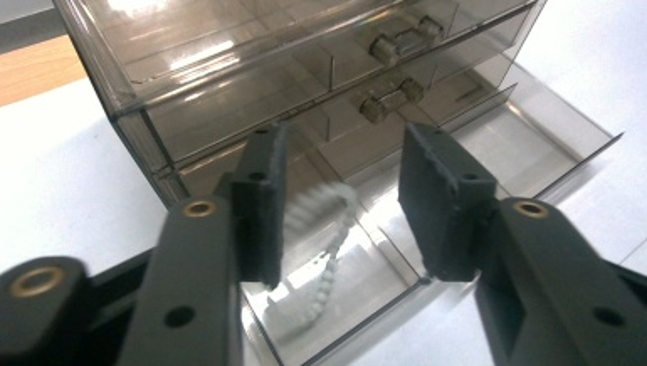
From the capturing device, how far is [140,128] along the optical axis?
113mm

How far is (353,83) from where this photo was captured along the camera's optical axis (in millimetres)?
163

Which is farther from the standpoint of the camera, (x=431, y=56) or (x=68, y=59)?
(x=68, y=59)

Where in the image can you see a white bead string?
(326,266)

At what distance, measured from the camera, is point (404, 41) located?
154 millimetres

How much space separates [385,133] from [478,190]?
6.24 inches

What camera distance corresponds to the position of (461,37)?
0.621 feet

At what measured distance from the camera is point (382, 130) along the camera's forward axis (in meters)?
0.24

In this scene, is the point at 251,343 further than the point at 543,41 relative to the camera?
No

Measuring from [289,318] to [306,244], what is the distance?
0.04m

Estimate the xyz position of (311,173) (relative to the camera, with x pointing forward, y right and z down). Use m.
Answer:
(0.219, -0.007, -0.005)

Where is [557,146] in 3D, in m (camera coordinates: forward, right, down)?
(0.238, 0.152, -0.024)

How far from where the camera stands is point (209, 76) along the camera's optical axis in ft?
0.39

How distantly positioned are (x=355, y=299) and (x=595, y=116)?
216 mm

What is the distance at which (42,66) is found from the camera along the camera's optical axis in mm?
283

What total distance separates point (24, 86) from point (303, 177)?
0.22 metres

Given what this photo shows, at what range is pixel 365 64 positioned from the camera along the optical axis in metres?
0.16

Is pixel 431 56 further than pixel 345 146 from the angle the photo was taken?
No
